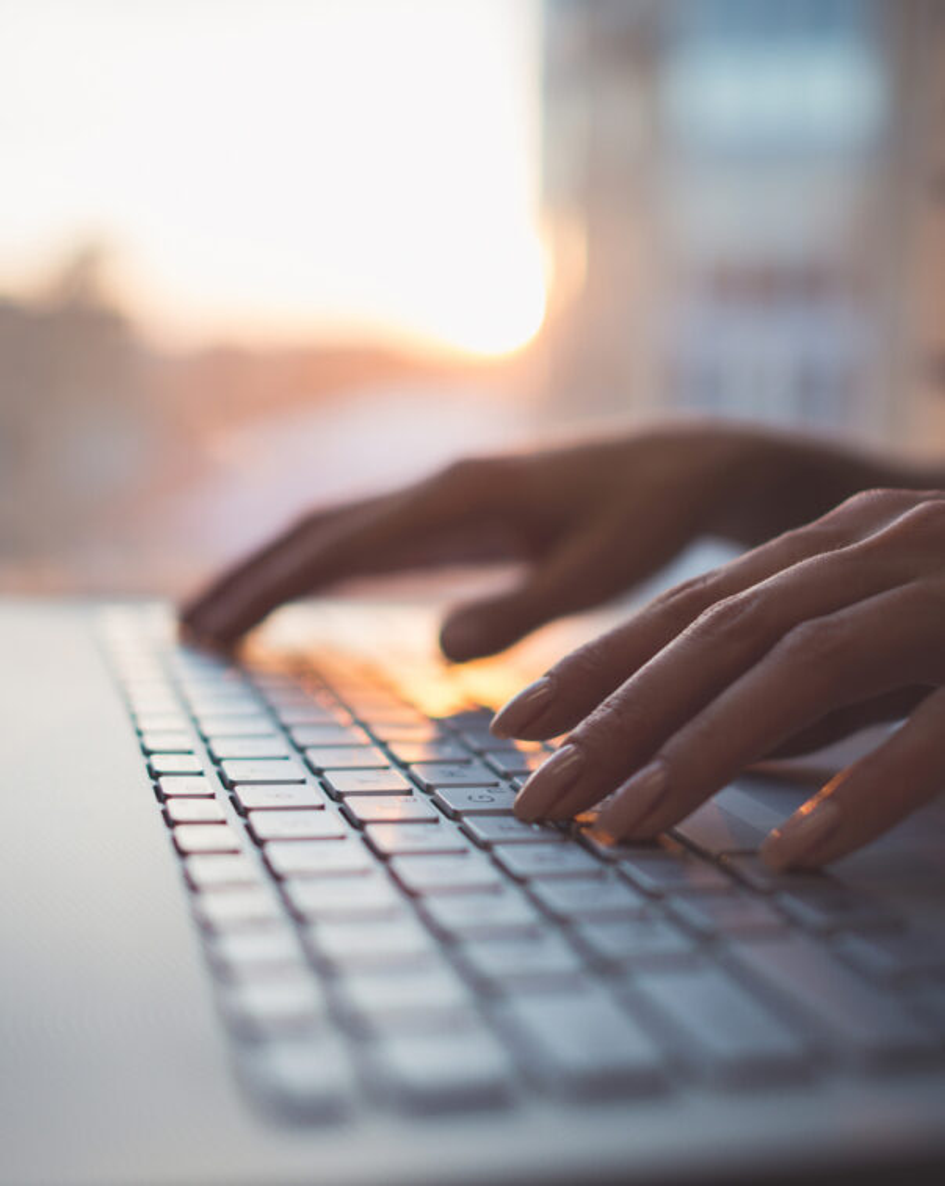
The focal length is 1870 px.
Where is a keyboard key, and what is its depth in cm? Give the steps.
Location: (831, 997)
Opposite edges: (737, 942), (922, 1052)
Size in the image = √((922 − 737)² + (1052 − 942)²) = 215 px
Real size ≈ 3.0 cm
Distance = focal length × real size ÷ size in the image = 1870 × 3.0 ÷ 215 = 26.1 cm
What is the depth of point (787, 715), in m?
0.34
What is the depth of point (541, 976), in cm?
26.0
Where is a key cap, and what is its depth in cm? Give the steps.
Location: (721, 1023)
Opposite edges: (635, 976), (801, 1069)
Size in the image = √((801 − 635)² + (1069 − 976)²) = 190 px
Real size ≈ 2.5 cm
Distance = focal length × real size ÷ size in the image = 1870 × 2.5 ÷ 190 = 24.6 cm
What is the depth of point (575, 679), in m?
0.38
